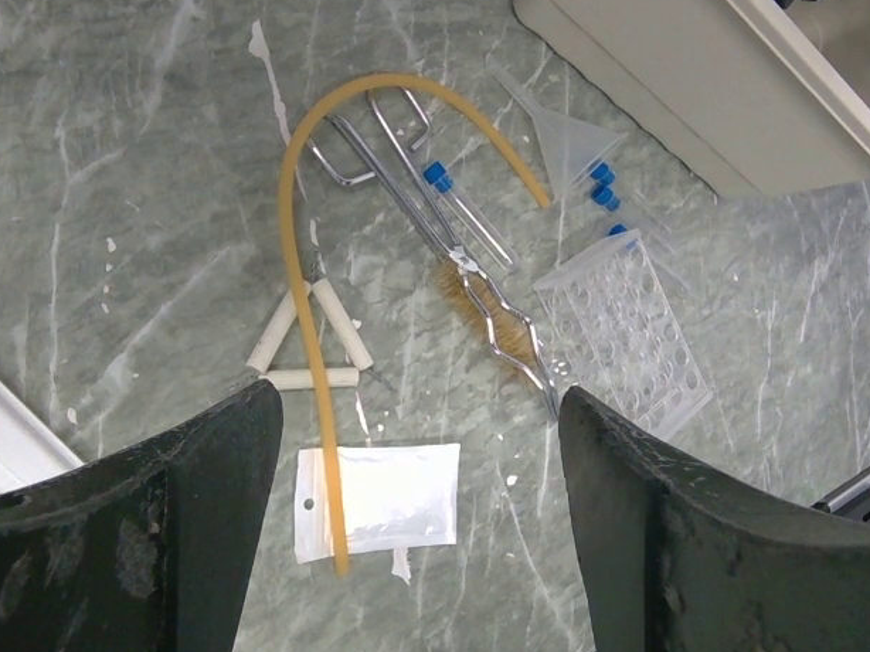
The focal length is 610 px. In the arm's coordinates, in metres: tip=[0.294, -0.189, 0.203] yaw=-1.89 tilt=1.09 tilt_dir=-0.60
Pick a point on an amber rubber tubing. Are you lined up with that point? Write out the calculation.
Amber rubber tubing: at (376, 81)
Going straight down, the gripper lands at: (257, 397)
Error right in the picture ~ 0.053 m
Error up in the picture ~ 0.181 m
Picture right, in the arm's axes = (cos(yaw), sin(yaw)) = (cos(-1.89), sin(-1.89)) = (-0.314, -0.949)
Picture up, in the arm's axes = (-sin(yaw), cos(yaw)) = (0.949, -0.314)
Move = error right * picture right + error up * picture up = 0.053 * (-0.314, -0.949) + 0.181 * (0.949, -0.314) = (0.155, -0.107) m
Target = tip + move = (0.294, -0.189) + (0.155, -0.107) = (0.449, -0.296) m
Length of the move = sqrt(0.155**2 + (-0.107)**2) = 0.188 m
Lined up (within 0.02 m)? 0.188 >= 0.02, so no
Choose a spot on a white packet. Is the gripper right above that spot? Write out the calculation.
White packet: at (397, 478)
Going straight down, the gripper lands at: (257, 397)
Error right in the picture ~ 0.078 m
Error up in the picture ~ -0.044 m
Picture right, in the arm's axes = (cos(yaw), sin(yaw)) = (cos(-1.89), sin(-1.89)) = (-0.314, -0.949)
Picture up, in the arm's axes = (-sin(yaw), cos(yaw)) = (0.949, -0.314)
Move = error right * picture right + error up * picture up = 0.078 * (-0.314, -0.949) + (-0.044) * (0.949, -0.314) = (-0.066, -0.060) m
Target = tip + move = (0.294, -0.189) + (-0.066, -0.060) = (0.228, -0.249) m
Length of the move = sqrt((-0.066)**2 + (-0.060)**2) = 0.089 m
Lined up (within 0.02 m)? 0.089 >= 0.02, so no
